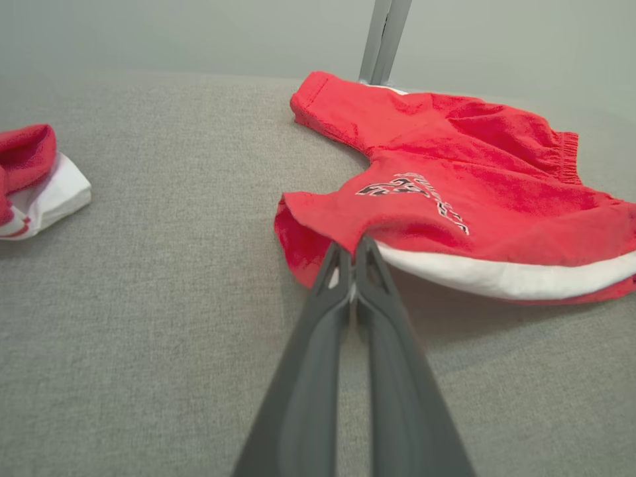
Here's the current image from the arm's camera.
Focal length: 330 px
Question: What depth would a depth sensor at the camera report for the spot at (140, 225)? Roughly is fine. Spell it out.
Answer: two hundred twenty-six millimetres

Question: Work out how far the spot at (154, 195) is from the camera's viewpoint. Roughly is fine. Spell it out.
Answer: two hundred forty-three millimetres

Question: Distance, the spot at (393, 99) to the spot at (140, 225)? Roughly is fine. Spell it out.
Answer: two hundred seventy-seven millimetres

Question: The spot at (260, 358) from the spot at (544, 191), distance? Roughly is fine. Spell it out.
Answer: two hundred sixty millimetres

Question: How much distance separates the camera from the spot at (544, 191)? Roughly is fine. Spell it out.
Answer: two hundred sixty millimetres

